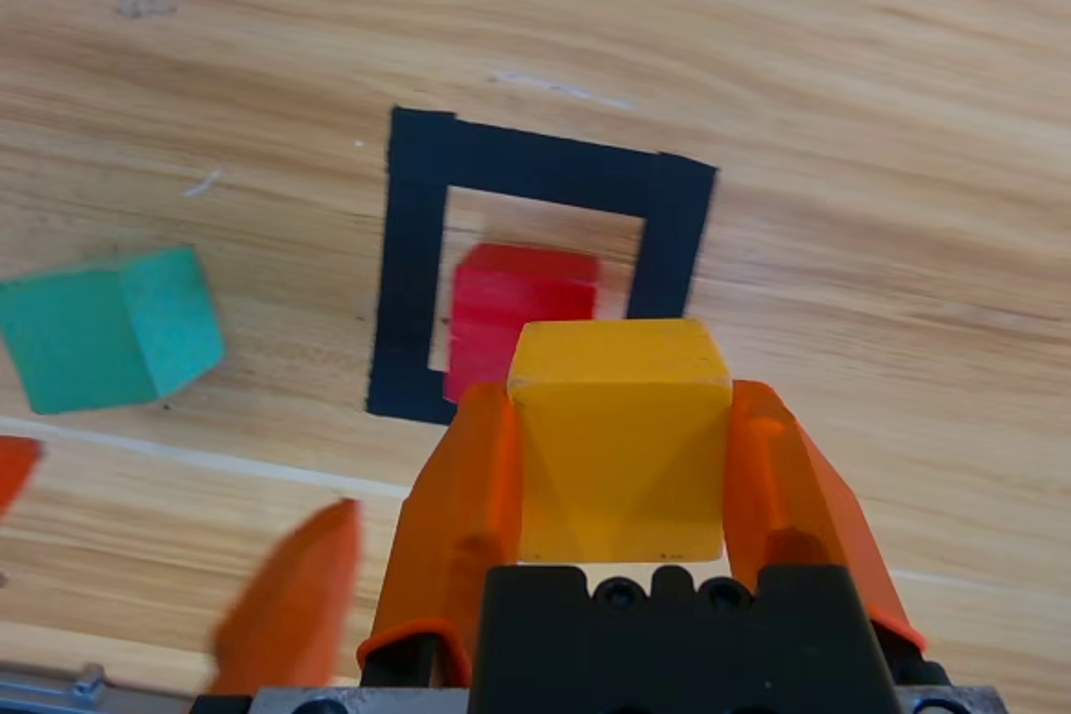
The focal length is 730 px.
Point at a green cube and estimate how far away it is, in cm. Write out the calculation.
Location: (107, 329)
Endpoints: (98, 265), (125, 404)
Size in the image = √((125 − 98)² + (404 − 265)²) = 142 px
True size ≈ 4.1 cm
Depth = focal length × true size / size in the image = 730 × 4.1 / 142 = 21.1 cm
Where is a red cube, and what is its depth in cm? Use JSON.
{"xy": [522, 303], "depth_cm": 20.6}
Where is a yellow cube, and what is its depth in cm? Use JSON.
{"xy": [616, 434], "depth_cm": 13.6}
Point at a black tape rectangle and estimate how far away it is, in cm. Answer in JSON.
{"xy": [408, 261], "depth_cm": 23.6}
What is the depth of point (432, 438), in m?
0.256
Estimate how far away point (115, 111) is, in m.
0.223
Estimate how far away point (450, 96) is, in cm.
21.9
